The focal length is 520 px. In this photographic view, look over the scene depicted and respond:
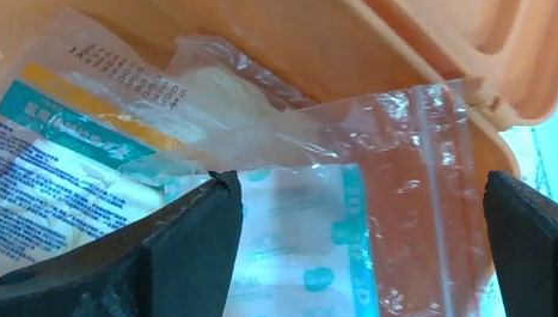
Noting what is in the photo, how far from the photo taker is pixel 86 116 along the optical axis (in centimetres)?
19.8

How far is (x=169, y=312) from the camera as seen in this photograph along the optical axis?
0.338 ft

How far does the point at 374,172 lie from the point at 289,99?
0.269 ft

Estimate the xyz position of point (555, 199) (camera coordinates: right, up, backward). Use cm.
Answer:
(19.6, -3.0, -34.5)

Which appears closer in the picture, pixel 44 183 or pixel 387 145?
pixel 387 145

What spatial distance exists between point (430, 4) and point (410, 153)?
49 mm

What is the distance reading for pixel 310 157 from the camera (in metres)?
0.16

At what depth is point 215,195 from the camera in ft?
0.43

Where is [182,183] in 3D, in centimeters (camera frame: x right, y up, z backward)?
(-3.4, -0.9, -19.7)

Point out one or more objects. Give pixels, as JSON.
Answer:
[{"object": "clear zip bag", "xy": [415, 172]}]

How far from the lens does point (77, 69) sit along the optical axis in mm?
196

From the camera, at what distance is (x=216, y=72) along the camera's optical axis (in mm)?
213

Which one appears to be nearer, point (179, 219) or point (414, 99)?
point (179, 219)

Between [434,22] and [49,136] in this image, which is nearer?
[434,22]

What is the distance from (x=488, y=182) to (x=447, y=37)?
0.146 ft

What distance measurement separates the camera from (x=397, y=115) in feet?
0.46

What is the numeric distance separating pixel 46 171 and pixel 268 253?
0.294 ft

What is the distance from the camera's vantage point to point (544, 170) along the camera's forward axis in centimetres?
33.7
